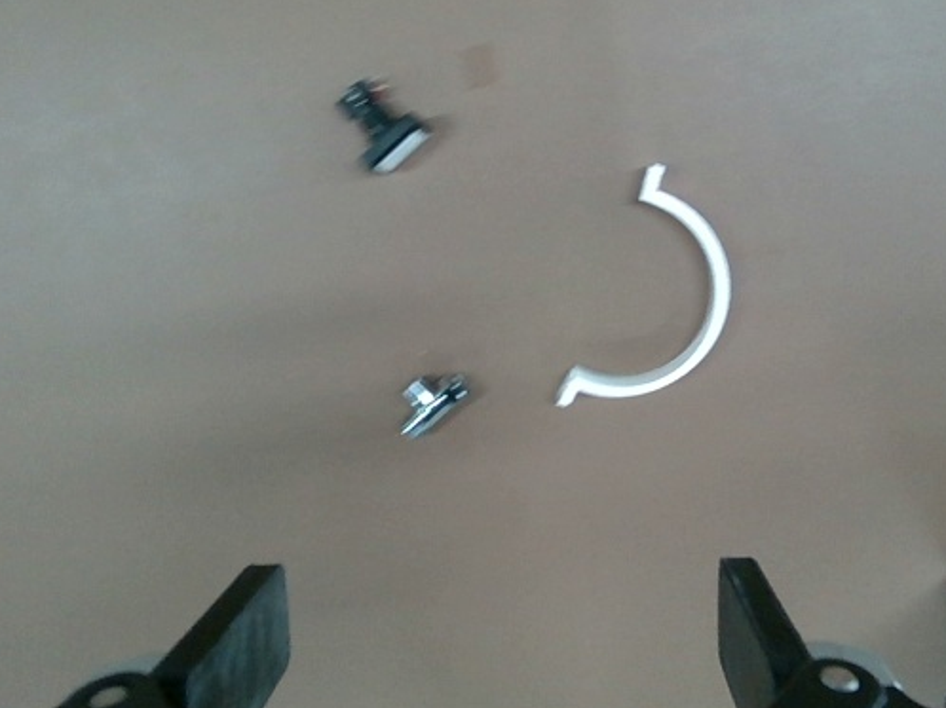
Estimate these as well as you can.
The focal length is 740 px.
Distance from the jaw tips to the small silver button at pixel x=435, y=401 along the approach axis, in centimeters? 40.9 cm ahead.
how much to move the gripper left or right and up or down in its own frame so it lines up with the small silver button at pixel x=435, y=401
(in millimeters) You'd move 82 mm left and 53 mm down.
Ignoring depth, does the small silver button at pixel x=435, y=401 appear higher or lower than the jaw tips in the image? In the image, the small silver button at pixel x=435, y=401 appears higher than the jaw tips.
